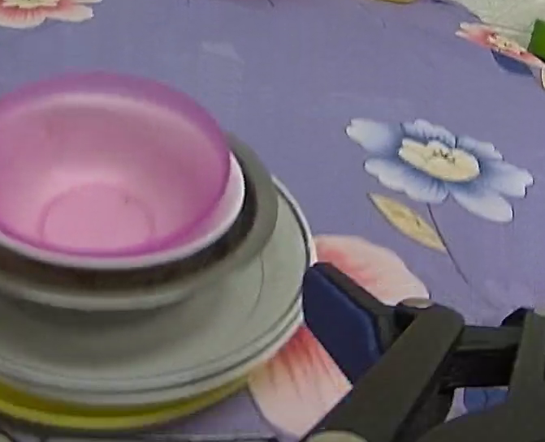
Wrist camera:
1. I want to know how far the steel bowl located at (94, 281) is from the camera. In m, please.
roughly 0.180 meters
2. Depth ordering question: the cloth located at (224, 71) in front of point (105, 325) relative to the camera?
nope
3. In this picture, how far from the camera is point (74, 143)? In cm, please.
roughly 24.5 centimeters
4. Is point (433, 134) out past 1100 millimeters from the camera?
nope
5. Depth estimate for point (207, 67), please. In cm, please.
roughly 49.2 centimeters
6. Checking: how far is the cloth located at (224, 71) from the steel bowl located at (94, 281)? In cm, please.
roughly 34.6 centimeters
